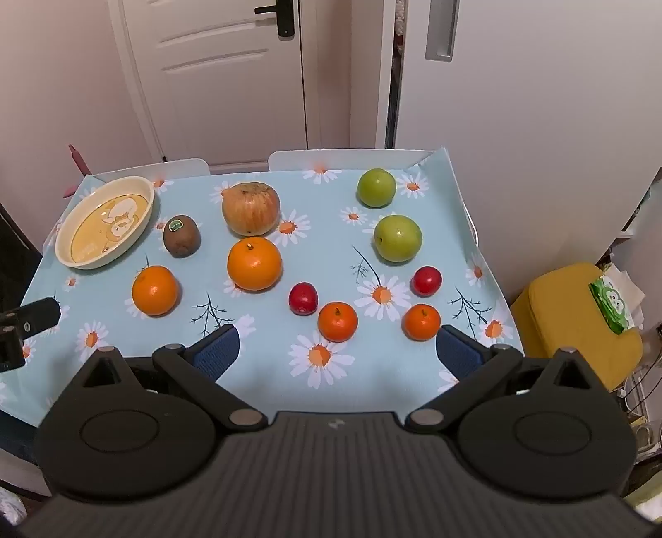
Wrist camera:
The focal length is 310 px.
The apple at (302, 297) is at a depth of 31.4 centimeters.
The segment joining the blue daisy cloth at (286, 366) and the apple at (302, 297) has a length of 7.3 centimeters.
A straight line from the green fruit at (398, 236) to the cream bowl at (125, 186) would be 47.9 centimeters long.
The breadth of the green fruit at (398, 236) is about 5.6 centimeters.
Comparing the cream bowl at (125, 186) with the green fruit at (398, 236), the object at greater depth is the cream bowl.
The real-world width of the apple at (302, 297) is close to 3.1 centimeters.
